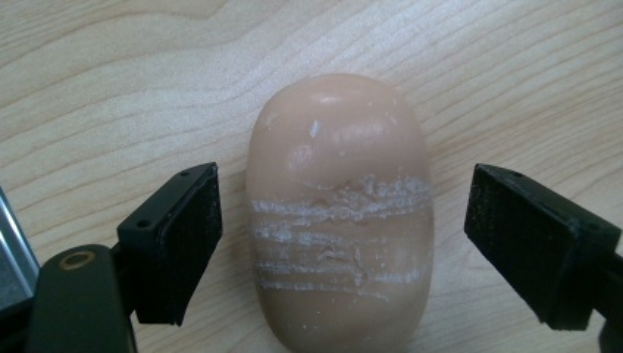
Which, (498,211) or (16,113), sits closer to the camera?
(498,211)

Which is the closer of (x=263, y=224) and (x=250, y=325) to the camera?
(x=263, y=224)

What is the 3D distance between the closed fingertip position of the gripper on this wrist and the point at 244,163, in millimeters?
36

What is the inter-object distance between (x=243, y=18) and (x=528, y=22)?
10.0 centimetres

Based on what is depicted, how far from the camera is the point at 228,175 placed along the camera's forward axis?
0.380 ft

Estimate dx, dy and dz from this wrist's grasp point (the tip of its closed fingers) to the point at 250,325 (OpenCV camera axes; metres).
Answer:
(-0.033, 0.049, 0.008)

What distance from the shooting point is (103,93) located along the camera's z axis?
0.113 metres

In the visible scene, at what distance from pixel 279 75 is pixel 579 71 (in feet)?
0.352

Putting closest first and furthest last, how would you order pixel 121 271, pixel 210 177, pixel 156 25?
pixel 121 271 → pixel 210 177 → pixel 156 25

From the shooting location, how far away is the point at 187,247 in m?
0.074

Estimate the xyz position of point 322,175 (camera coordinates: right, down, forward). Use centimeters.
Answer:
(0.3, 0.0, 8.8)

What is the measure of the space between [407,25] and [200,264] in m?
0.102

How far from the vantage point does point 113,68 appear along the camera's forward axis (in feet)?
0.366

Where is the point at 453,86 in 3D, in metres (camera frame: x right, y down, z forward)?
(0.051, -0.032, 0.114)

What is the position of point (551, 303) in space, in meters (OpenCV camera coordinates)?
(0.050, 0.026, 0.066)

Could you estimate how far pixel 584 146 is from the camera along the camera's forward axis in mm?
116

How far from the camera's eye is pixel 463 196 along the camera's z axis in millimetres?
118

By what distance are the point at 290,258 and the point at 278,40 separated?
7.5 centimetres

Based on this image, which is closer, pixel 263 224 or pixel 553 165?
pixel 263 224

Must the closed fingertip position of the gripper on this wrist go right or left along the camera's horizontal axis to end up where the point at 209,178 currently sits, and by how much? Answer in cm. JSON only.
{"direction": "left", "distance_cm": 3.7}

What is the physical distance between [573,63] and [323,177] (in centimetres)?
10.2

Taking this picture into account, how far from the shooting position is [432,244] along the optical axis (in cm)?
8.7

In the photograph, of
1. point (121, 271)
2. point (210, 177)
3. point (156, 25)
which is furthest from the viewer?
point (156, 25)

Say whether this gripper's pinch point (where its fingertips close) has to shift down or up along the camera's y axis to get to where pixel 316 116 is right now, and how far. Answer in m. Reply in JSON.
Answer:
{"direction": "up", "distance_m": 0.024}

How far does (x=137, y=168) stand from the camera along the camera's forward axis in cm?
11.5

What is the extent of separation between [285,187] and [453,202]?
0.066 m

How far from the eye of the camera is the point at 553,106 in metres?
0.115
